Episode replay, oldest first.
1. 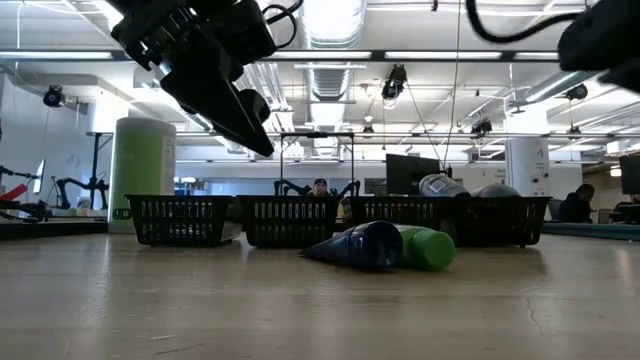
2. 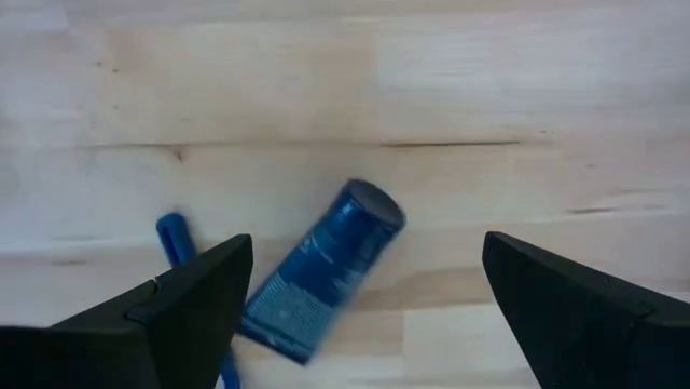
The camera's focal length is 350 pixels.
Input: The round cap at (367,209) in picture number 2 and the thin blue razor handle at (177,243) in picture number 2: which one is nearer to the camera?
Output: round cap
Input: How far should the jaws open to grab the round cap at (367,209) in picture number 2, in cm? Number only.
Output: 2.6
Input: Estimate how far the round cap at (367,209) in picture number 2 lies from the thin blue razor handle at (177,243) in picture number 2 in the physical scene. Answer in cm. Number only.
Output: 8.7
